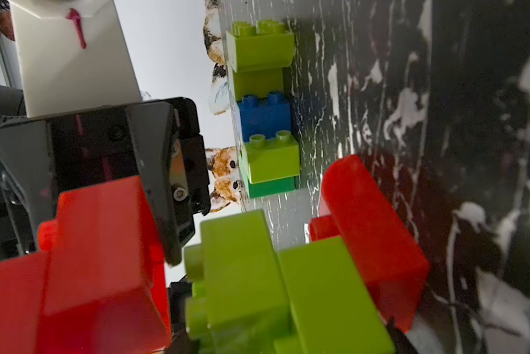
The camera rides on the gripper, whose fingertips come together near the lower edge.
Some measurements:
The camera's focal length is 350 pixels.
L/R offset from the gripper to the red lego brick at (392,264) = 2.5 centimetres right
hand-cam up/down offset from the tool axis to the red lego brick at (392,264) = 2.3 centimetres up
